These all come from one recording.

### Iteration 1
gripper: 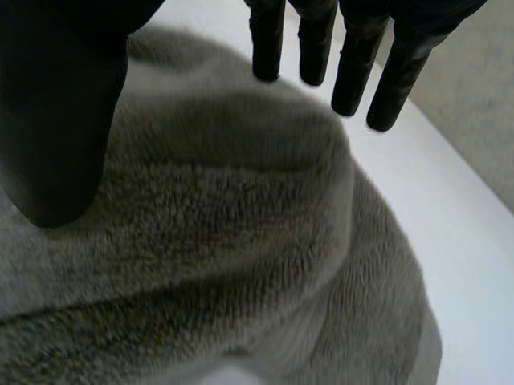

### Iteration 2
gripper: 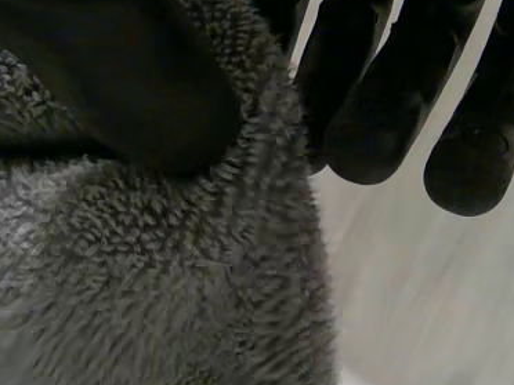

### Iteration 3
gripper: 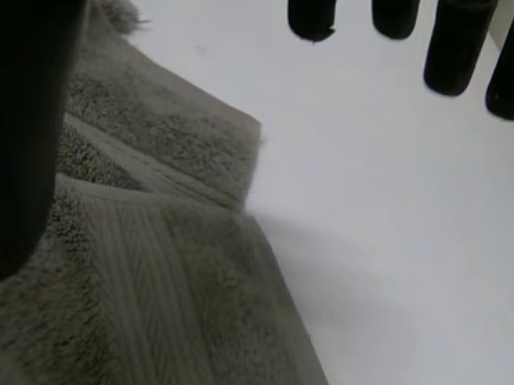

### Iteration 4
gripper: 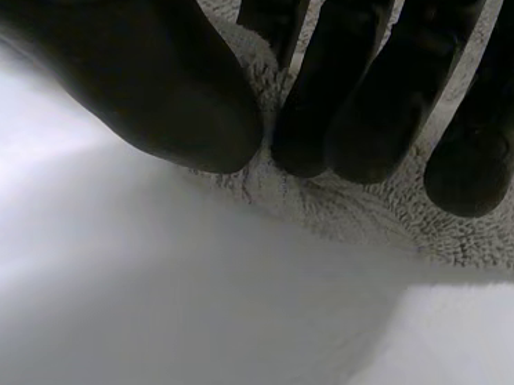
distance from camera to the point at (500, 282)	17.1 centimeters
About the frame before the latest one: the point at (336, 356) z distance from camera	26.5 centimeters
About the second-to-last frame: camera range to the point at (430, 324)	32.0 centimeters
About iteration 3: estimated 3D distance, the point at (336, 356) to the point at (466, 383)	10.0 centimeters
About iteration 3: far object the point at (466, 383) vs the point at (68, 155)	the point at (466, 383)
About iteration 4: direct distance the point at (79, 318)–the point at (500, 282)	12.8 centimeters
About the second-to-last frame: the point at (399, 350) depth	29.3 centimeters
